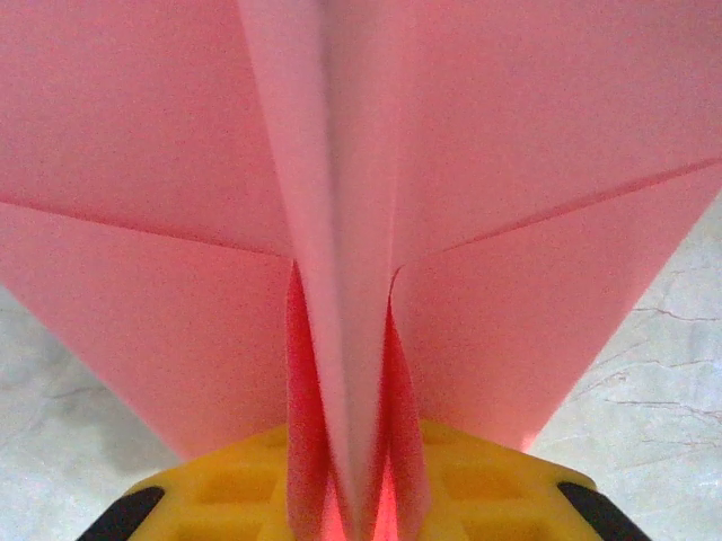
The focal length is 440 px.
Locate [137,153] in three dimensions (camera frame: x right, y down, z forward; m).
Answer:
(-0.036, -0.020, 0.073)

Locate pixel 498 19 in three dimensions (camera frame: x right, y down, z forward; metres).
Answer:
(0.025, -0.044, 0.076)

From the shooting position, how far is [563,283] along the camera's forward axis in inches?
3.47

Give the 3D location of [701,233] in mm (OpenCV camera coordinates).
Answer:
(76, -8, 97)

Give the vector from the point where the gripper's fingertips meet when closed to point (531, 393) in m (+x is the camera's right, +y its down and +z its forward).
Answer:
(0.037, -0.009, 0.002)

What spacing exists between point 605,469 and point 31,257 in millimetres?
135

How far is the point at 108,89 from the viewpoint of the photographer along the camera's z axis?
7.0 cm

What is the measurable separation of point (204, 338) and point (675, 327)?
0.105 m

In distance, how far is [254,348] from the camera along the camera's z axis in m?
0.083

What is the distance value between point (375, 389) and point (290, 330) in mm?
19

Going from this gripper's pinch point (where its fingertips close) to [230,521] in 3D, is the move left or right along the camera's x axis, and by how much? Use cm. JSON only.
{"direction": "left", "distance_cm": 1.7}

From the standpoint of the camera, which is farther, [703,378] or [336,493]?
[703,378]

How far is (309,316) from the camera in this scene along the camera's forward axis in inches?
3.27

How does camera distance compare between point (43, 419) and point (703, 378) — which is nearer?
point (43, 419)

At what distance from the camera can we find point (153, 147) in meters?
0.074

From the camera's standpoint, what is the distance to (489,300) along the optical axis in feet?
0.277

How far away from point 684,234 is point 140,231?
0.359 ft

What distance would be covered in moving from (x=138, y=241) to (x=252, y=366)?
1.20 inches

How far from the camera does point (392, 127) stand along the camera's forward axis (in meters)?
0.078

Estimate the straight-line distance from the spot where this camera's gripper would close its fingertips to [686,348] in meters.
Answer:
0.082

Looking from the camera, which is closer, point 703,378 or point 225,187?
point 225,187

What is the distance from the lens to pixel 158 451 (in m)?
0.088

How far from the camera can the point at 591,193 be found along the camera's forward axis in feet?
0.282

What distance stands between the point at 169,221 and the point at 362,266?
3.5 centimetres

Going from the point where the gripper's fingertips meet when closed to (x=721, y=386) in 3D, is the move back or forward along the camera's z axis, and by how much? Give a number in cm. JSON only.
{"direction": "forward", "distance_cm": 1.8}
